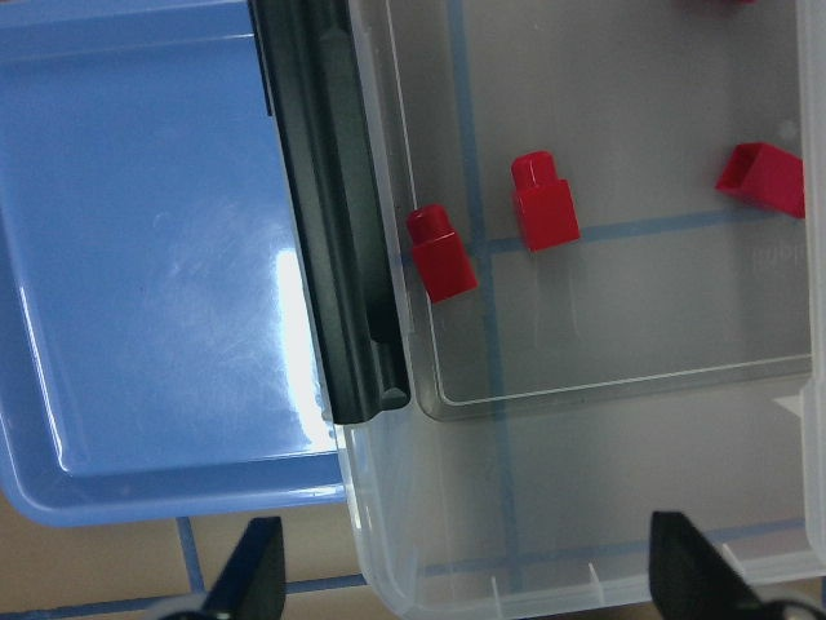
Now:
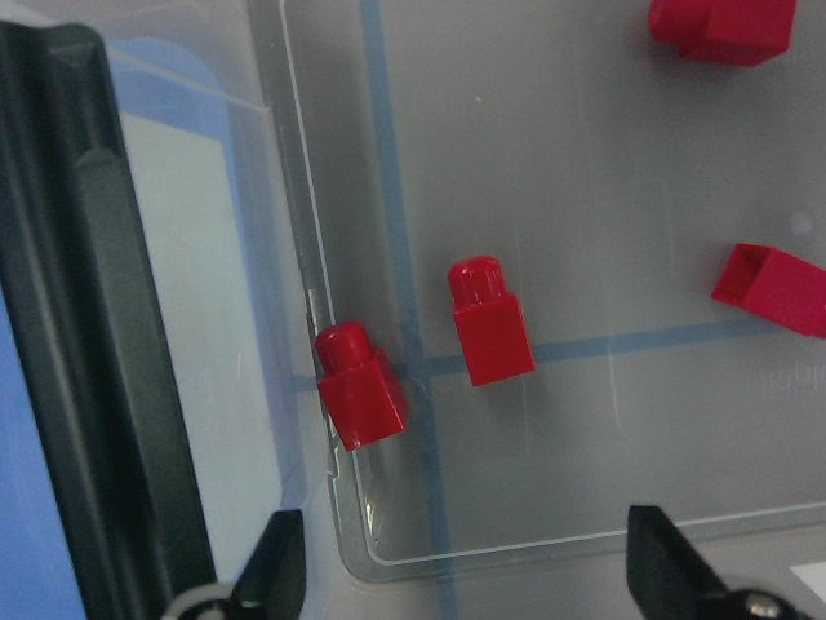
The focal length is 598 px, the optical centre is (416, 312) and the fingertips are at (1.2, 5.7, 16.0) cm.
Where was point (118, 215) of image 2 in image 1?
[346, 75]
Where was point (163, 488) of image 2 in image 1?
[365, 269]
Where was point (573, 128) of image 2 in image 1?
[608, 51]
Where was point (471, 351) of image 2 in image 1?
[530, 224]
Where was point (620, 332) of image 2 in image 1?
[640, 218]
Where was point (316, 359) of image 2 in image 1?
[405, 236]
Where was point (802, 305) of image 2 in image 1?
[785, 189]
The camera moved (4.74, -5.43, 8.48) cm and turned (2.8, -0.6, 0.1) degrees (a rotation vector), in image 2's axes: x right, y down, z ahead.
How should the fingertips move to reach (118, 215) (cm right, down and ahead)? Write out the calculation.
In image 1: (346, 75)
Lens distortion: small
Without the rotation = (346, 75) rotated by (-2.8, 0.6, -0.1) degrees = (353, 109)
Shift in x = 353 - 118 = 235 px
Pixels from centre = 353 - 416 = -63 px
Depth = (focal length * move right - pixels from centre * move ahead) / shift = (598 * 4.74 - (-63) * 8.48) / 235 = (2834.52 - (-534.24)) / 235 = 3368.76 / 235 = 14.3 cm
Right of the camera = (x - centre x) * depth / focal length = (118 - 416) * 14.3 / 598 = -7.1 cm
Down from the camera = (y - centre y) * depth / focal length = (215 - 312) * 14.3 / 598 = -2.3 cm
Offset = (right, down, depth) - fingertips = (-7.1, -2.3, 14.3) - (1.2, 5.7, 16.0) = (-8.3, -8.0, -1.7) cm
Would the fingertips close on that exact spot? no
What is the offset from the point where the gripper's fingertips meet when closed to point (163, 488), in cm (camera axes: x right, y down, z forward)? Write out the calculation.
In image 1: (365, 269)
Lens distortion: small
Without the rotation = (365, 269) rotated by (-2.8, 0.6, -0.1) degrees = (371, 298)
Shift in x = 371 - 163 = 208 px
Pixels from centre = 371 - 416 = -45 px
Depth = (focal length * move right - pixels from centre * move ahead) / shift = (598 * 4.74 - (-45) * 8.48) / 208 = (2834.52 - (-381.6)) / 208 = 3216.12 / 208 = 15.5 cm
Right of the camera = (x - centre x) * depth / focal length = (163 - 416) * 15.5 / 598 = -6.6 cm
Down from the camera = (y - centre y) * depth / focal length = (488 - 312) * 15.5 / 598 = 4.6 cm
Offset = (right, down, depth) - fingertips = (-6.6, 4.6, 15.5) - (1.2, 5.7, 16.0) = (-7.8, -1.1, -0.5) cm
Would the fingertips close on that exact spot? no
